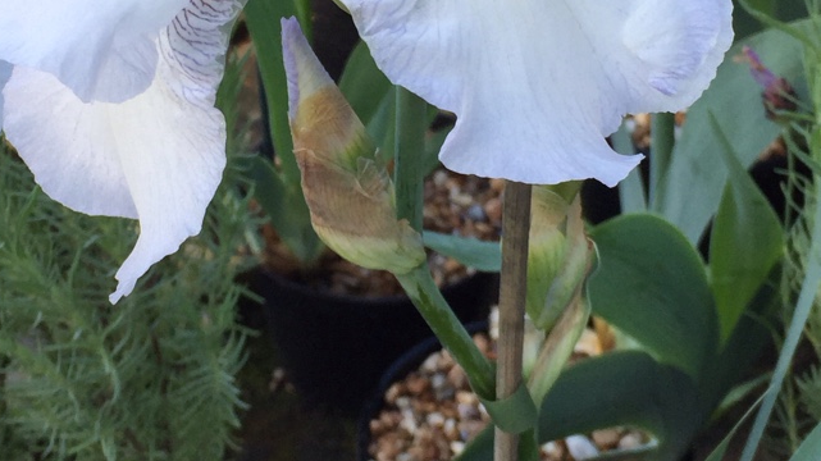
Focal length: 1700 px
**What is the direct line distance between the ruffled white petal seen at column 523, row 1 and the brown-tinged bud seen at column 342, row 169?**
4.6 cm

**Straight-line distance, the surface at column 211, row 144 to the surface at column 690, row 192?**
23.1 cm

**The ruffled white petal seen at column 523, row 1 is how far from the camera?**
27.6 cm

